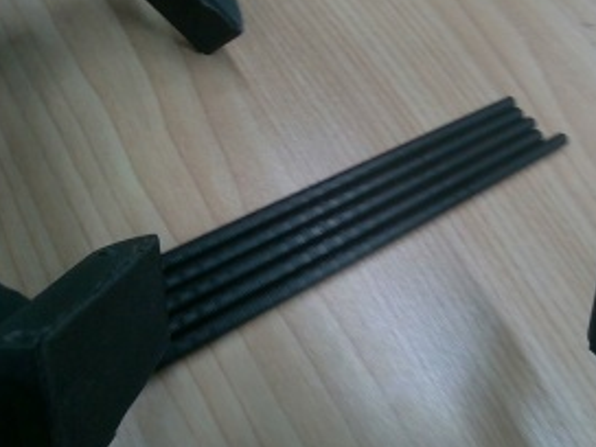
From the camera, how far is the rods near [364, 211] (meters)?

0.129 meters.

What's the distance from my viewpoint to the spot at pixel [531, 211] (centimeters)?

13.1 centimeters.

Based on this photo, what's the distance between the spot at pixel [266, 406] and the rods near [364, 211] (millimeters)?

56 millimeters.

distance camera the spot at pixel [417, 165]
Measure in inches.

5.3 inches.

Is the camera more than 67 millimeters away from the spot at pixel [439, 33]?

Yes.

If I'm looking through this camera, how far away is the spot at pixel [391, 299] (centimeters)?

12.2 centimeters.

